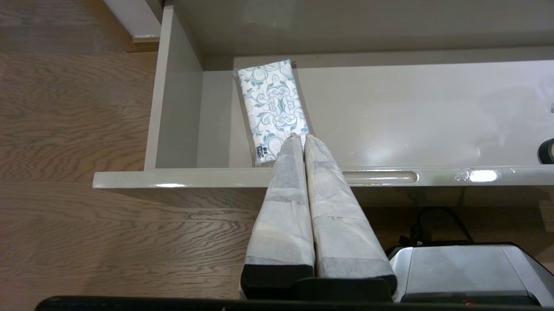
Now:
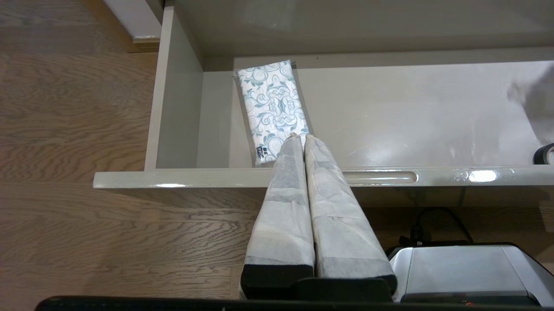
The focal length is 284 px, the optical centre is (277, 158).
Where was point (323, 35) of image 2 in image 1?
[323, 34]
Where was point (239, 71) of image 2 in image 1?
[239, 71]
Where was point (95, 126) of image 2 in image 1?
[94, 125]
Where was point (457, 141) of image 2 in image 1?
[457, 141]
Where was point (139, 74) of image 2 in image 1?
[139, 73]
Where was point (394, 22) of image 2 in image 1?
[394, 21]
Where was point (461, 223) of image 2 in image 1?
[461, 223]
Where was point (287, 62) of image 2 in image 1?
[287, 61]
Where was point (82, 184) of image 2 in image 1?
[82, 184]
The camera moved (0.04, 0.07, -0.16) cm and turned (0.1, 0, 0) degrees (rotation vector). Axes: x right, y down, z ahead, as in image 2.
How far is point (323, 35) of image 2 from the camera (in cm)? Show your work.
Same point in image 1: (323, 34)
Lens distortion: small
Corrected for the turn = (323, 34) rotated by (-0.1, 0, 0) degrees = (323, 35)
Shift in x = 323 - 323 = 0 px, too small to triangulate
Depth by eye: about 50.9 cm
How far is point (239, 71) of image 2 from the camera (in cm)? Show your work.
Same point in image 1: (239, 71)
Lens distortion: small
Corrected for the turn = (239, 71) rotated by (-0.1, 0, 0) degrees = (239, 72)
Shift in y = 72 - 71 = 1 px, too small to triangulate
Depth by eye: about 53.1 cm
